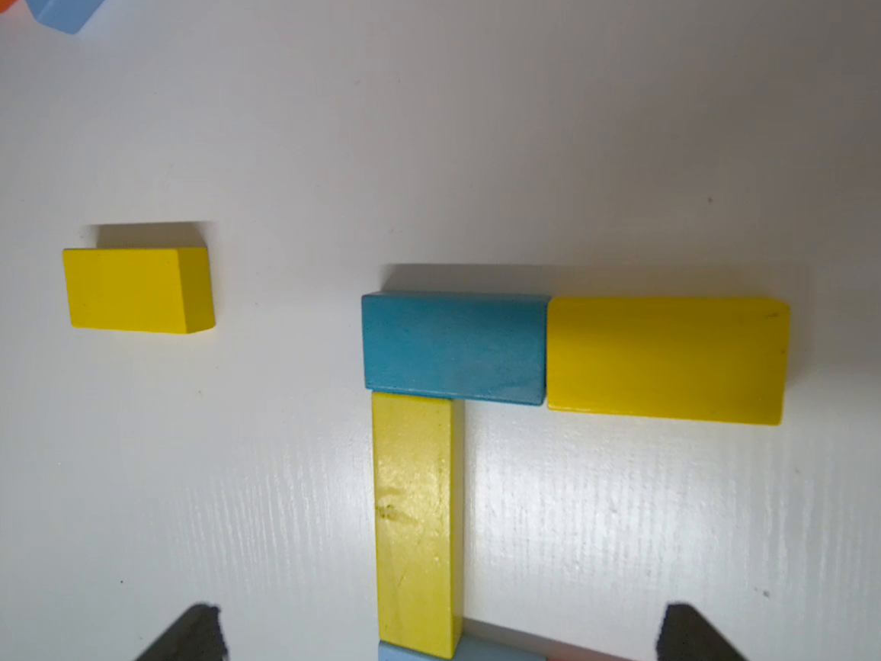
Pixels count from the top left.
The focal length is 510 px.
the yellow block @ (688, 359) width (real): 30 millimetres.
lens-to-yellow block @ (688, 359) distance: 135 millimetres.
